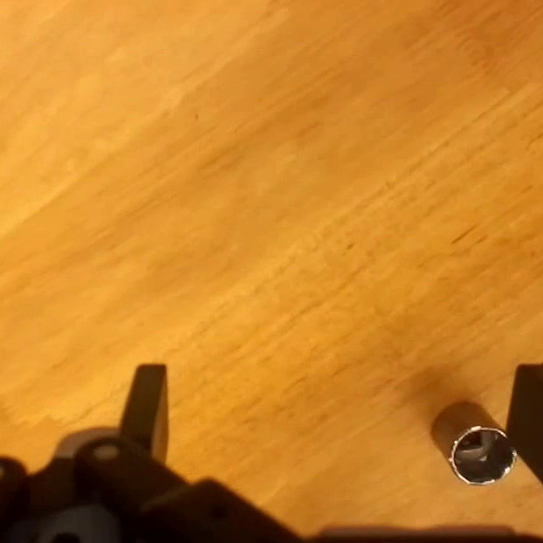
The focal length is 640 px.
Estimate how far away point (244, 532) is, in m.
0.086
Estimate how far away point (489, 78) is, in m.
0.256
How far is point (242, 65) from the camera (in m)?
0.261
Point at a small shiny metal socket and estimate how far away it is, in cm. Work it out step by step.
Pixel: (472, 444)
Edges: (449, 406), (496, 480)
Span in the image = sqrt((496 - 449)^2 + (480 - 406)^2) = 88 px
True span: about 3.6 cm
Distance = focal length * true span / span in the image = 640 * 3.6 / 88 = 26.2 cm
